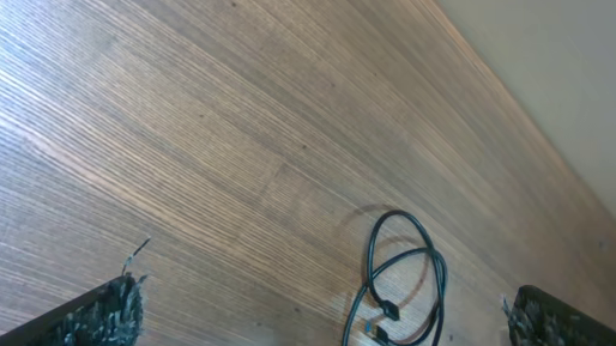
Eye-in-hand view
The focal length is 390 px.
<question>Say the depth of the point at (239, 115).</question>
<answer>The scene depth at the point at (239, 115) is 34.1 cm.</answer>
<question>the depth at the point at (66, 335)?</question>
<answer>The point at (66, 335) sits 7.3 cm from the camera.</answer>
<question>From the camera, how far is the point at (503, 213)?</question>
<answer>From the lens, the point at (503, 213) is about 51.8 cm away.</answer>
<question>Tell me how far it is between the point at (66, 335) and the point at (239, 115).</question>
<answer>Straight-line distance, the point at (66, 335) to the point at (239, 115): 27.9 cm.</answer>
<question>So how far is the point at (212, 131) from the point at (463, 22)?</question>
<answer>The distance of the point at (212, 131) from the point at (463, 22) is about 34.9 cm.</answer>
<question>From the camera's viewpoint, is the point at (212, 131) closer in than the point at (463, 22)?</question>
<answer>Yep.</answer>
